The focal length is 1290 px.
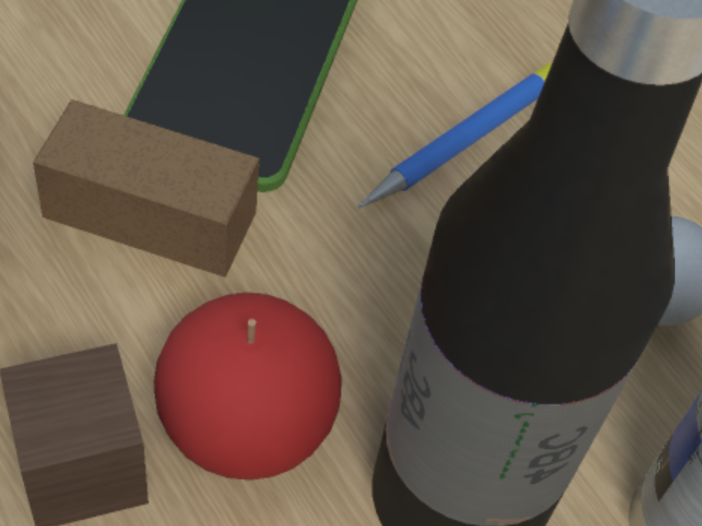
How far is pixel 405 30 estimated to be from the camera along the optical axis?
1.831ft

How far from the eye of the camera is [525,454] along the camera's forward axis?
0.346m

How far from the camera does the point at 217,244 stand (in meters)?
0.459

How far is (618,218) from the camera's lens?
284 mm

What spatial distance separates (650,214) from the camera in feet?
0.945

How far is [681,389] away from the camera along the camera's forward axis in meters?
0.466

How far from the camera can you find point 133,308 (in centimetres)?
46.4

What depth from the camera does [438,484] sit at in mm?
373
